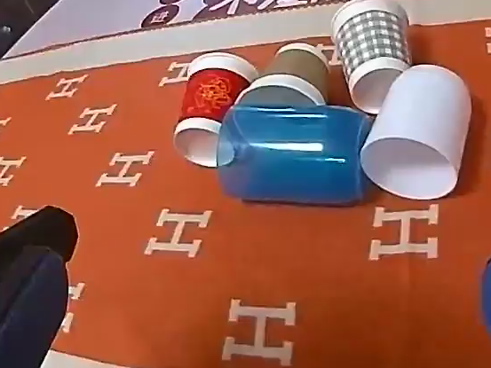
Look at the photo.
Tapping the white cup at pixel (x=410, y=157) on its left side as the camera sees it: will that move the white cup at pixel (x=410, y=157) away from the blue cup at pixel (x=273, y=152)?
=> yes
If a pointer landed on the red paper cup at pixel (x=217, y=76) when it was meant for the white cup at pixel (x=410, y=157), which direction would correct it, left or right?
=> right
